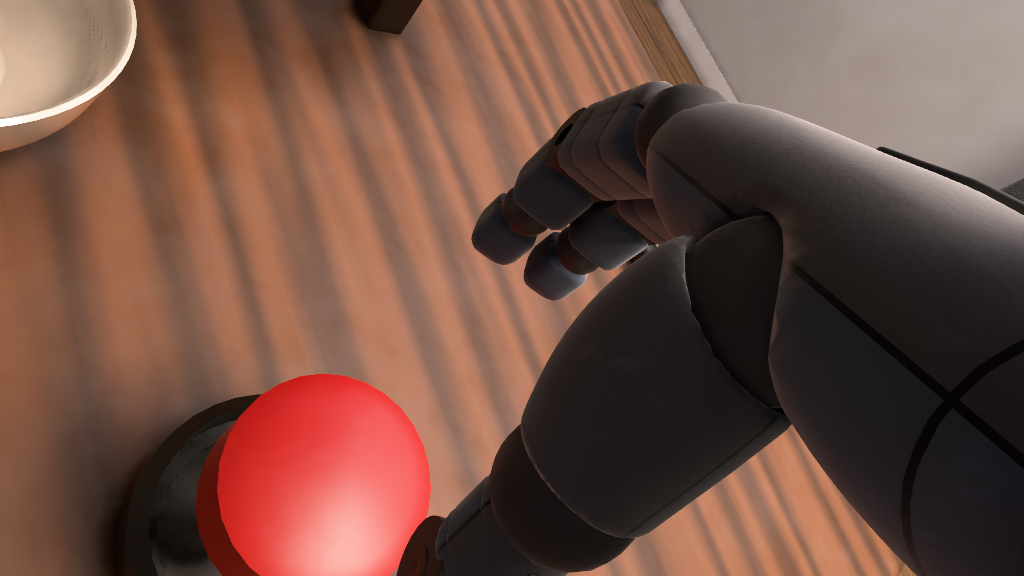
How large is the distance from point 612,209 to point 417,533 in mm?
88

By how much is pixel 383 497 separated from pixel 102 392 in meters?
0.132

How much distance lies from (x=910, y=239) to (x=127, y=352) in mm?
290

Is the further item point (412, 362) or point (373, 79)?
point (373, 79)

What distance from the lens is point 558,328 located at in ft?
1.418

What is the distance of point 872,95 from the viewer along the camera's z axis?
2.366 m

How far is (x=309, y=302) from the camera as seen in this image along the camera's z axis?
32.9 centimetres

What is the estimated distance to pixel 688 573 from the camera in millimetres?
402

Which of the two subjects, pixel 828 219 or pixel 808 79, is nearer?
pixel 828 219

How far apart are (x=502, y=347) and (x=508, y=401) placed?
0.035 meters

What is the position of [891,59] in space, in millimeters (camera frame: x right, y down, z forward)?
(1377, -829, 2308)

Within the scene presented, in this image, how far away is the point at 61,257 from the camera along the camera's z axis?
26.9 cm

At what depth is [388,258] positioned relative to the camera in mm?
372

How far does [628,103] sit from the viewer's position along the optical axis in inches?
4.88

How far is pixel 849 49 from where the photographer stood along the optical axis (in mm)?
2402

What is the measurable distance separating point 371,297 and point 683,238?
0.291m

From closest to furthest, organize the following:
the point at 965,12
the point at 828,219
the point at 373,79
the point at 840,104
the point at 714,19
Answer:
the point at 828,219 < the point at 373,79 < the point at 965,12 < the point at 840,104 < the point at 714,19

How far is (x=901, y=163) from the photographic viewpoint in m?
0.071

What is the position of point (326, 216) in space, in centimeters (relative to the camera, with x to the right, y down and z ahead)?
(-10.5, -4.0, 36.0)

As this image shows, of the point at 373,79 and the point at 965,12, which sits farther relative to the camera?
the point at 965,12

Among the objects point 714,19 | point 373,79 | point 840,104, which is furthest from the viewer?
point 714,19

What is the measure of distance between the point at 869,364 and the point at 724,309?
0.058 ft

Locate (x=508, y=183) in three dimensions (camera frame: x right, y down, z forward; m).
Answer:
(-0.003, -0.077, 0.471)
